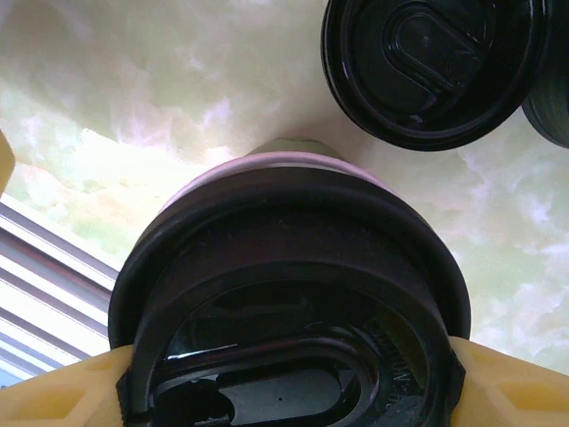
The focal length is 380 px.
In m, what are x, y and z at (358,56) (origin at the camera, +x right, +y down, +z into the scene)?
(0.033, -0.069, 0.168)

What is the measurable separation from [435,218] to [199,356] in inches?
6.78

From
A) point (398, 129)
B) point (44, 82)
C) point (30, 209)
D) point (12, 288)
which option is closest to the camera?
point (398, 129)

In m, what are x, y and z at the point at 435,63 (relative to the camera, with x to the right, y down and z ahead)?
(0.066, -0.066, 0.167)

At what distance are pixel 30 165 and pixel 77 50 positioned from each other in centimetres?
7.3

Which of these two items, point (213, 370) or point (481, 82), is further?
point (481, 82)

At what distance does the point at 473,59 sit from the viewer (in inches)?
6.49

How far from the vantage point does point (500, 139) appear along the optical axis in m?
0.197

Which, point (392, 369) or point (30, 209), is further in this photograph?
point (30, 209)

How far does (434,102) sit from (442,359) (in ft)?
0.423

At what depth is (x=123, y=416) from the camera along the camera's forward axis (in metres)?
0.078

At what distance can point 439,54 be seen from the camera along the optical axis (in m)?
0.166

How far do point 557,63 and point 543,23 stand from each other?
0.017 meters

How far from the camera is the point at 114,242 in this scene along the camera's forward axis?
0.758 ft

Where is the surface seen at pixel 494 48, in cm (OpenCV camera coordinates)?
(9.1, -7.1, 16.3)

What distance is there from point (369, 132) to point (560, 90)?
0.074 metres

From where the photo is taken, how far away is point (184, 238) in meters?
0.082

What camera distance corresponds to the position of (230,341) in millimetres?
78

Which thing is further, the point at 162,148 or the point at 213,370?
the point at 162,148

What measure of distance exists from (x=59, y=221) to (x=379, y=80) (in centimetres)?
19.8

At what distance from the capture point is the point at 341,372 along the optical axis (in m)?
0.083

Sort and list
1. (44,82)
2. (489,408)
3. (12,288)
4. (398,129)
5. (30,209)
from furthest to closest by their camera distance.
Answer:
(12,288) > (30,209) > (44,82) > (398,129) > (489,408)

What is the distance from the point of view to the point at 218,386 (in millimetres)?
82
